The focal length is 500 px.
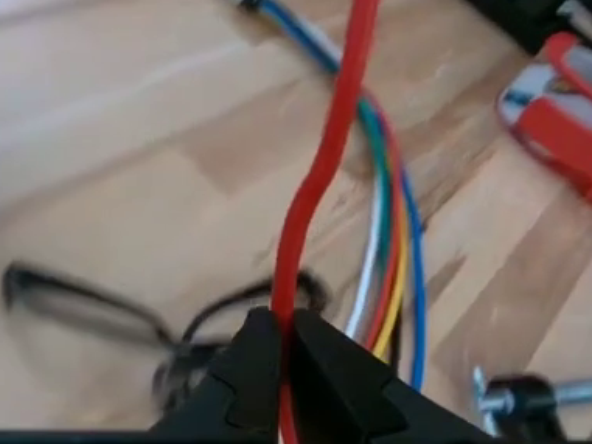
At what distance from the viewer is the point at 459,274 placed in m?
0.317

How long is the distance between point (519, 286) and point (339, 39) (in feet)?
0.731

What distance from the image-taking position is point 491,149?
40.7cm

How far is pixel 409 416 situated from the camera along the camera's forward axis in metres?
0.063

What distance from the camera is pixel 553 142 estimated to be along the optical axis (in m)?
0.402

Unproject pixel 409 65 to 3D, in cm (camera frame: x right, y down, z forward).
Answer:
(8.8, -12.4, 42.5)

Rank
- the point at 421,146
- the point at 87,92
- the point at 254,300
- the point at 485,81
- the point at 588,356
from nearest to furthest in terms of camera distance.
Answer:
the point at 254,300 < the point at 87,92 < the point at 588,356 < the point at 421,146 < the point at 485,81

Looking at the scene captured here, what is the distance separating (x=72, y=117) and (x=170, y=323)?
0.416 feet

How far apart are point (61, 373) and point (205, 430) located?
0.161 metres

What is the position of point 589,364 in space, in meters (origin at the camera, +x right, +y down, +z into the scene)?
(0.173, 0.085, 0.322)

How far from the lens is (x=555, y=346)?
318mm

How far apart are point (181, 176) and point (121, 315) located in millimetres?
88

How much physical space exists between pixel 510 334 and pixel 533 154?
0.177m

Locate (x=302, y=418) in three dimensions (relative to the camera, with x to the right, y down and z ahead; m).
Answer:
(0.001, 0.033, 0.085)

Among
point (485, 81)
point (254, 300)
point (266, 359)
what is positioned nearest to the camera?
point (266, 359)

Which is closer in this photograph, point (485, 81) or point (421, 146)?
point (421, 146)

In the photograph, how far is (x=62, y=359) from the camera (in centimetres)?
19.2

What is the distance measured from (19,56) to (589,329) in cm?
38.0

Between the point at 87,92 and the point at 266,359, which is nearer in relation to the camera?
the point at 266,359

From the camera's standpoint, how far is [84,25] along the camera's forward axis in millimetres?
301

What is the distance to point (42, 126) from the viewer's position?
248 millimetres

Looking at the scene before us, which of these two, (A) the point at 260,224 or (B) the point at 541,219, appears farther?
(B) the point at 541,219

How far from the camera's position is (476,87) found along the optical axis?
448 millimetres
